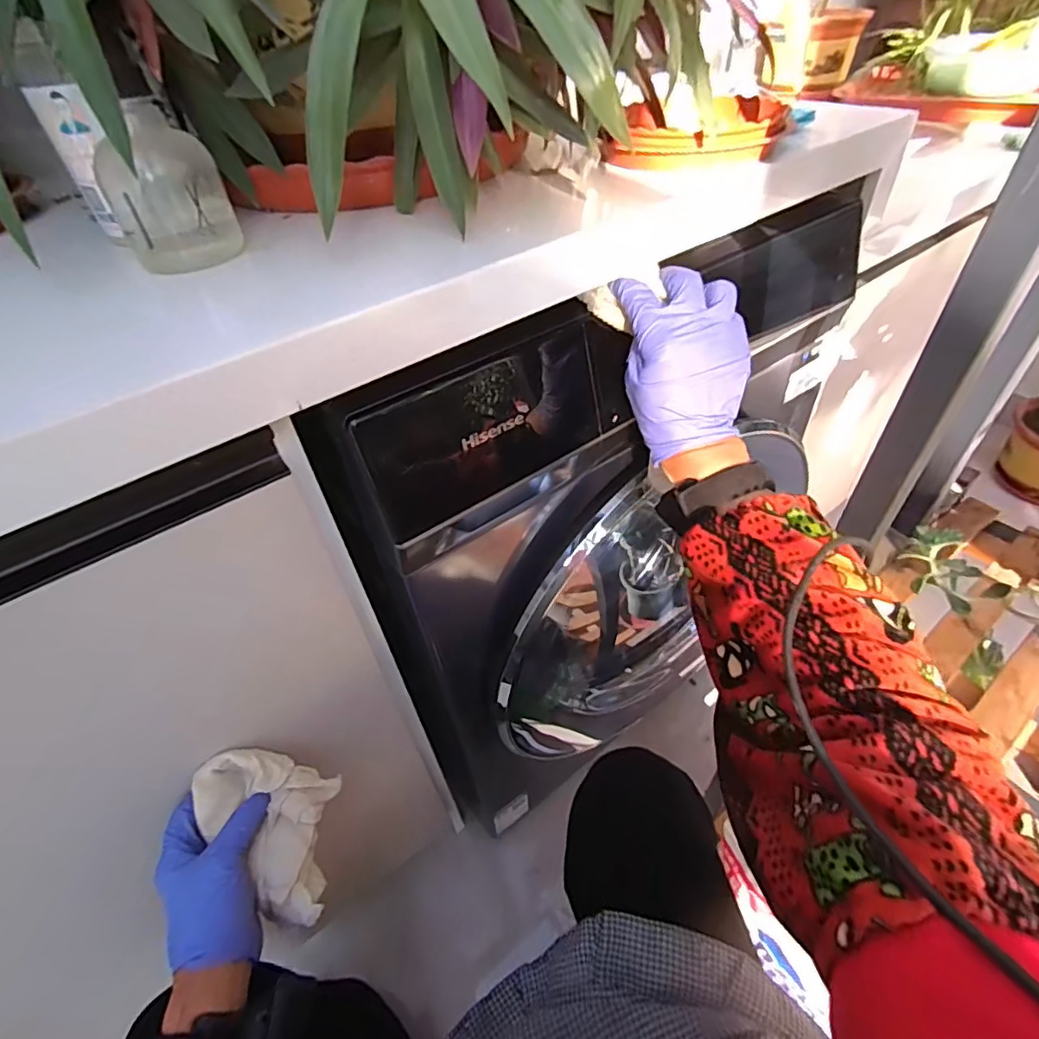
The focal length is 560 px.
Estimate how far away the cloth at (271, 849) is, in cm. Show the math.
Endpoints: (269, 750), (269, 919)
Actual span ≈ 13.6 cm
Apparent span = 919 − 750 = 169 px
Depth = focal length × actual span ÷ apparent span = 560 × 13.6 ÷ 169 = 45.1 cm
